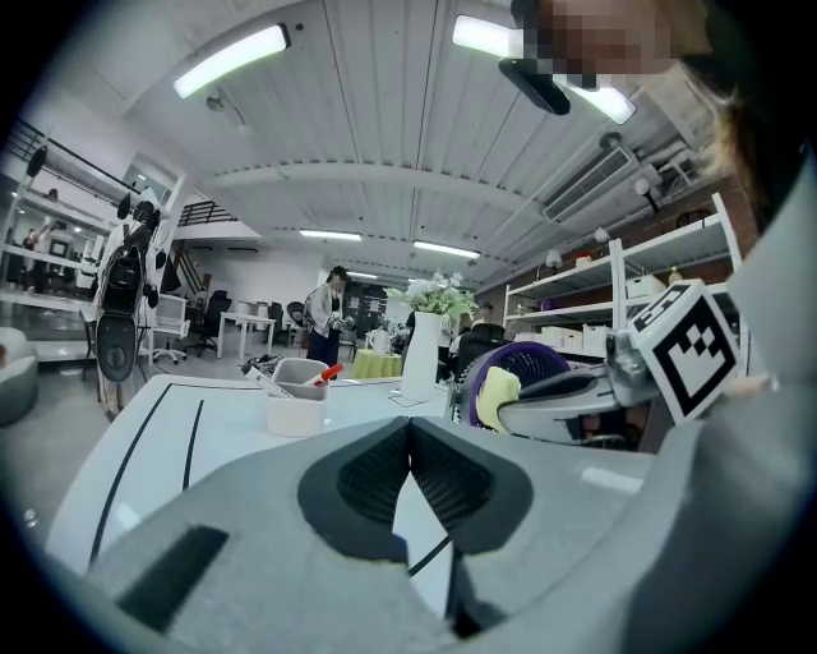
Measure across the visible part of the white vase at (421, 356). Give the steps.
True size ≈ 8.3 cm
Opposite edges: (407, 355), (437, 359)
Apparent size = √((437 − 407)² + (359 − 355)²) = 30 px
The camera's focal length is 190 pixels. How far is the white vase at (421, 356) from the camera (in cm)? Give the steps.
Depth = focal length × true size / apparent size = 190 × 8.3 / 30 = 52.6 cm
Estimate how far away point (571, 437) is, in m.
0.10
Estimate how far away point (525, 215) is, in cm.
216.5
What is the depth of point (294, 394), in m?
0.29
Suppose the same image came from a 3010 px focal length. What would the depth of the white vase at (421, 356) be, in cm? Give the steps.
Depth = focal length × true size / apparent size = 3010 × 8.3 / 30 = 832.8 cm
